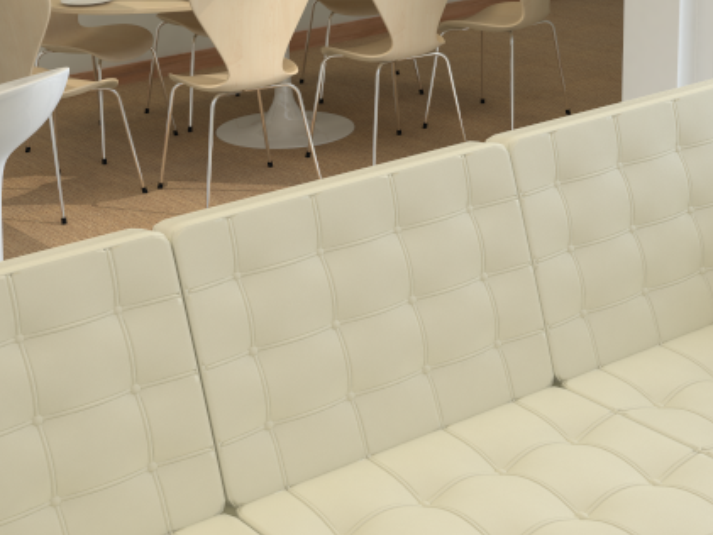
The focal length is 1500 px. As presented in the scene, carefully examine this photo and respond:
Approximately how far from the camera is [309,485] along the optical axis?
2.67 metres

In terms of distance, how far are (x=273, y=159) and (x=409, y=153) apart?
56cm

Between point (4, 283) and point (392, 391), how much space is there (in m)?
0.79

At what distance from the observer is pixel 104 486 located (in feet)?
8.06

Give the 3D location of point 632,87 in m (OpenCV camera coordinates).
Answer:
(1.01, -0.67, 5.59)

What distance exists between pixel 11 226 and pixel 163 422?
3.15 metres

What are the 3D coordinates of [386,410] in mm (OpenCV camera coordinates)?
(54, 262, 2796)

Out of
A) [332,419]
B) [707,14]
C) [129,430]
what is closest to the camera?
[129,430]

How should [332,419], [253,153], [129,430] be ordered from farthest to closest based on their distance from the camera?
[253,153] > [332,419] > [129,430]

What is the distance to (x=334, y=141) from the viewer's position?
21.1 ft

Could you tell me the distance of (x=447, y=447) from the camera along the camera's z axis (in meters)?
2.80

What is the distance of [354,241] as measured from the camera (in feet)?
9.06

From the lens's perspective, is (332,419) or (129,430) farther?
(332,419)

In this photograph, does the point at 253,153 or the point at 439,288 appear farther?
the point at 253,153

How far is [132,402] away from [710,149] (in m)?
1.49

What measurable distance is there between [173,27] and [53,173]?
5.94 ft

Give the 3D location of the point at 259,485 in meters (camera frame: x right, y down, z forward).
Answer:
(-0.17, 0.38, 2.63)

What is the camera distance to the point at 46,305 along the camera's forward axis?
240 cm

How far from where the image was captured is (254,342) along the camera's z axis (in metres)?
2.64

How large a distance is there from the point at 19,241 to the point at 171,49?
261 cm

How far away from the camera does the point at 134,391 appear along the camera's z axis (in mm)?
2499

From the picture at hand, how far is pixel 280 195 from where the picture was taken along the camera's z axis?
270 cm
